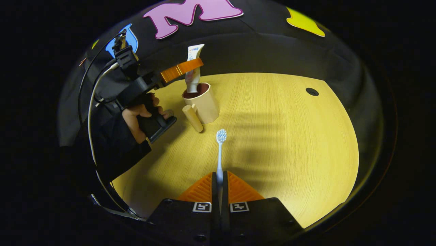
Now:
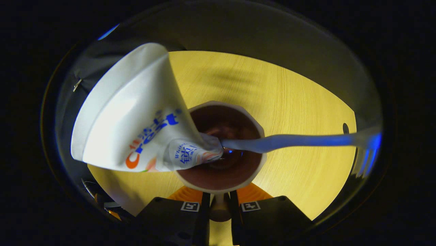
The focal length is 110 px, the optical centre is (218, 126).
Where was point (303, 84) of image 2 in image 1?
[257, 76]
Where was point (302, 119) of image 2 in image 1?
[254, 92]
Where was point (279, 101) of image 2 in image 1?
[235, 88]
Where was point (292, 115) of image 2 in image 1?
[245, 92]
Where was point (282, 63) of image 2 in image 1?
[237, 69]
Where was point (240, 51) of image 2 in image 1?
[211, 71]
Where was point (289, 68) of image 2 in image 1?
[244, 70]
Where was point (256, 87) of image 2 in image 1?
[221, 86]
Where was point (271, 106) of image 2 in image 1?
[229, 92]
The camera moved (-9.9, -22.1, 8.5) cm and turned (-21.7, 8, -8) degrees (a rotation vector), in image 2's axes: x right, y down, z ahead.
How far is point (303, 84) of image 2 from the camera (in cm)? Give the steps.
Same point in image 1: (257, 76)
Lens distortion: too large to triangulate
Estimated depth ≈ 23.7 cm
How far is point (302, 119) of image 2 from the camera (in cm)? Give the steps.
Same point in image 1: (254, 92)
Lens distortion: too large to triangulate
Estimated depth ≈ 20.9 cm
